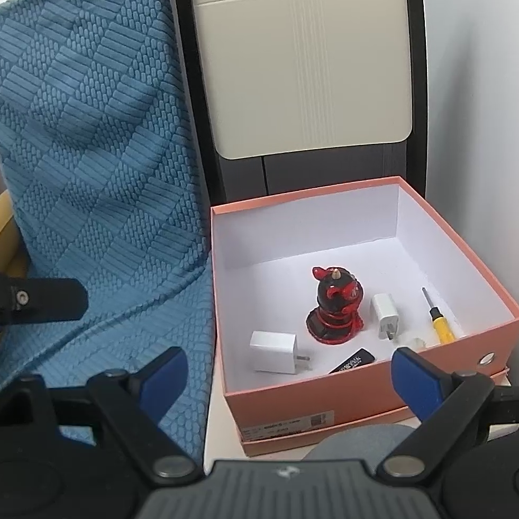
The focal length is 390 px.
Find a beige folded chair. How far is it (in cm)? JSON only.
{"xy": [305, 49], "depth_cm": 38.8}
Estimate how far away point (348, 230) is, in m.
0.60
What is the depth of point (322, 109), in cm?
43.9
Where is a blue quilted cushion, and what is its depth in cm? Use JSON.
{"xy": [93, 171], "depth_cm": 51.3}
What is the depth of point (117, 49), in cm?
41.4
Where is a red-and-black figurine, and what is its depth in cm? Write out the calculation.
Location: (335, 306)
Opposite edges: (334, 266), (334, 345)
Size in pixels = 345 - 266 = 79 px
Physical size ≈ 9.8 cm
Distance from the camera = focal length · physical size / size in pixels = 390 · 9.8 / 79 = 48.4 cm
